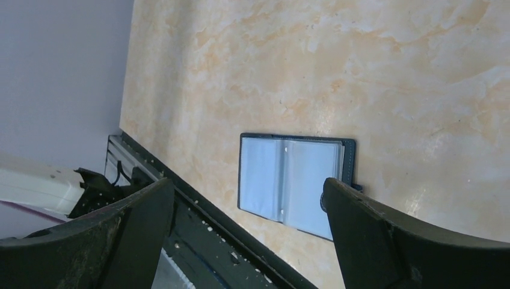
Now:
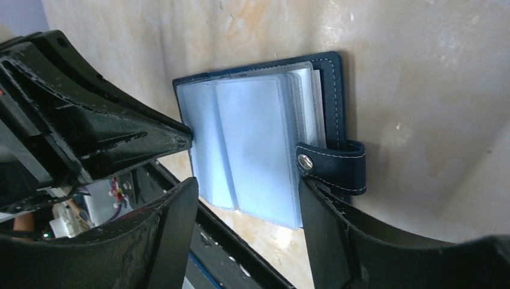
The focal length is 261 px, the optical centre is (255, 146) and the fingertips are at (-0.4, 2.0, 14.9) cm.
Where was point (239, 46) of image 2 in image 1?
[288, 122]
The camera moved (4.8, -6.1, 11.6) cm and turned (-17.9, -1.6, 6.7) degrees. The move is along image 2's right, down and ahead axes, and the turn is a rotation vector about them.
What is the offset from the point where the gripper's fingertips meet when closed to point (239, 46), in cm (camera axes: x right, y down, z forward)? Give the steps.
Same point in image 1: (288, 122)
Lens distortion: small
Without the rotation = (288, 122) rotated by (17.9, 1.6, -6.7) degrees = (290, 30)
Shift in x = 290 − 239 = 51 px
Pixels from centre = 290 − 255 = 35 px
Depth = (focal length × move right − pixels from centre × move ahead) / shift = (261 × 4.8 − 35 × 11.6) / 51 = (1252.8 − 406) / 51 = 846.8 / 51 = 16.6 cm
Right of the camera = (x − centre x) × depth / focal length = (239 − 255) × 16.6 / 261 = -1.0 cm
Down from the camera = (y − centre y) × depth / focal length = (46 − 146) × 16.6 / 261 = -6.4 cm
Offset = (right, down, depth) − fingertips = (-1.0, -6.4, 16.6) − (-0.4, 2.0, 14.9) = (-0.6, -8.4, 1.7) cm
Between the fingers? no
